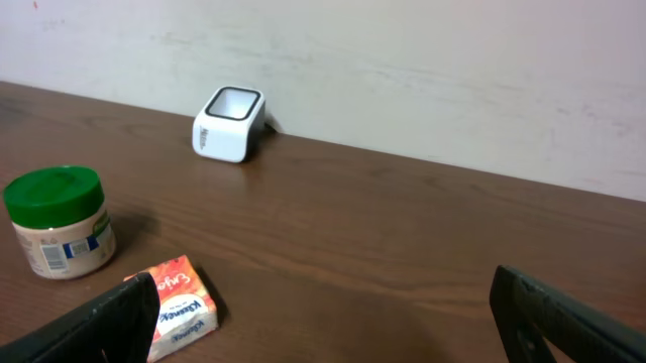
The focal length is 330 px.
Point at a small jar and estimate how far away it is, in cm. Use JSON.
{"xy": [55, 198], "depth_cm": 25.5}
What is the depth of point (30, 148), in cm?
47.5
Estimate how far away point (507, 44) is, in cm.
49.5
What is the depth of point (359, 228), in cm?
40.0
